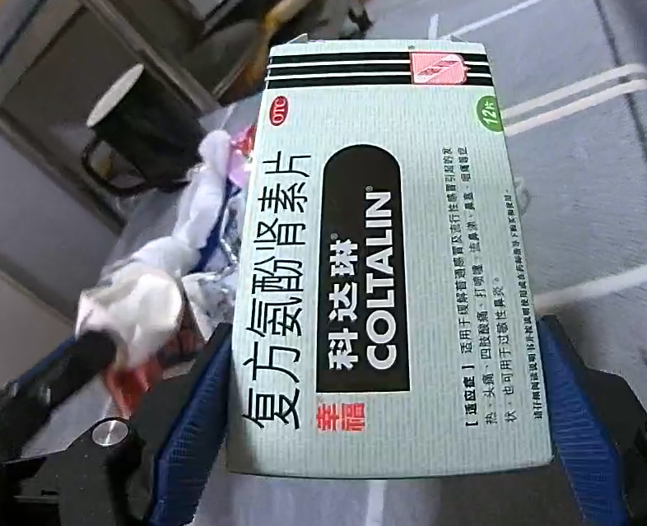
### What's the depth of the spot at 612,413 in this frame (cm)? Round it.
8

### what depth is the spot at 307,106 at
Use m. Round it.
0.14

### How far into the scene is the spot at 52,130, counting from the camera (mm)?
785

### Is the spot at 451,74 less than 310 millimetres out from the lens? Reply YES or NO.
YES

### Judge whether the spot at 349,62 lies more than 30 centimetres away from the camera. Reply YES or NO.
NO

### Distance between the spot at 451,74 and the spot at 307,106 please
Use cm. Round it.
4

